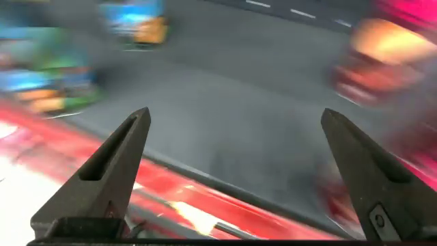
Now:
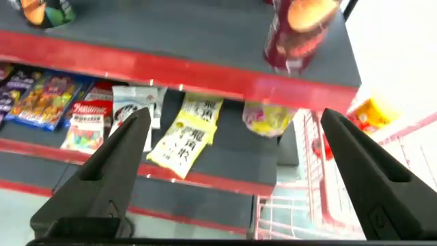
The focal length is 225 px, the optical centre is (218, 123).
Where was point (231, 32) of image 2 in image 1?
[271, 135]
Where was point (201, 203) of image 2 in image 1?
hidden
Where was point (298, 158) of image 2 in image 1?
hidden
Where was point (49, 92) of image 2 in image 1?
hidden
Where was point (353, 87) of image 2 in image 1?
out of view
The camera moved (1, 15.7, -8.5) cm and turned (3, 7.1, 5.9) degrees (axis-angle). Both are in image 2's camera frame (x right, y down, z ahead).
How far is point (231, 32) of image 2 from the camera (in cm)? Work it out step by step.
In image 1: (271, 135)
Lens distortion: small
With the camera's turn undone = (271, 135) rotated by (-3, -7.1, -5.9) degrees = (244, 142)
Disparity in y = 142 − 32 = 110 px
Pixels from centre = 142 − 123 = 19 px
Depth = (focal length × move down − pixels from centre × move ahead) ÷ disparity = (225 × 15.7 − 19 × (-8.5)) ÷ 110 = (3532.5 − (-161.5)) ÷ 110 = 3694 ÷ 110 = 33.6 cm
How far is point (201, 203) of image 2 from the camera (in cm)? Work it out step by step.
In image 1: hidden, so can't triangulate
Depth by eye ≈ 97.5 cm
